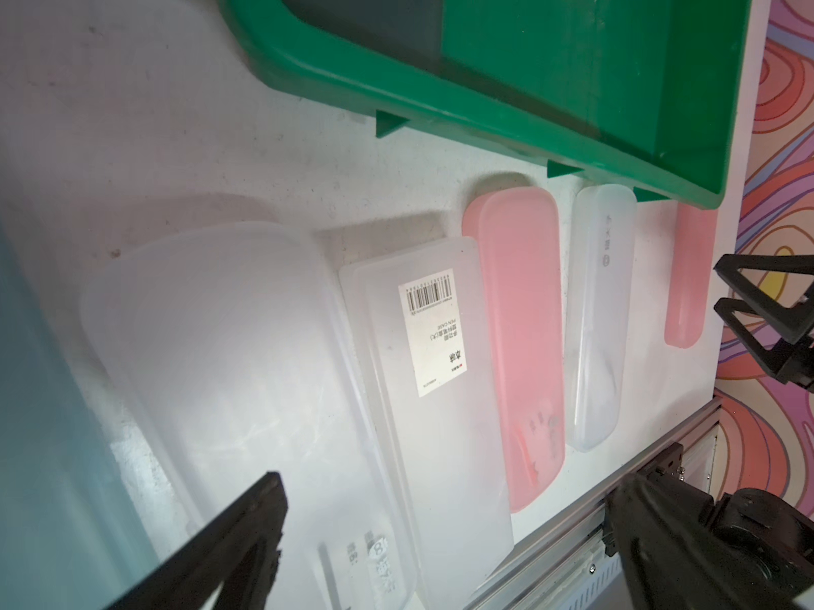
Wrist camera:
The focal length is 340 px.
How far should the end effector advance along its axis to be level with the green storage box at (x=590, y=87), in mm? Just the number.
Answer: 236
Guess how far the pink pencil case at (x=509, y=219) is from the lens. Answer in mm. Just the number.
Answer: 206
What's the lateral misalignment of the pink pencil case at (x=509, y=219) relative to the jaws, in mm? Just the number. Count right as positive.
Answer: +37
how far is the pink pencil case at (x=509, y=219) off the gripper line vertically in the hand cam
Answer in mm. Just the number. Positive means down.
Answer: -35
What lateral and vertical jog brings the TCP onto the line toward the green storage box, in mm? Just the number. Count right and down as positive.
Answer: (+108, -106)
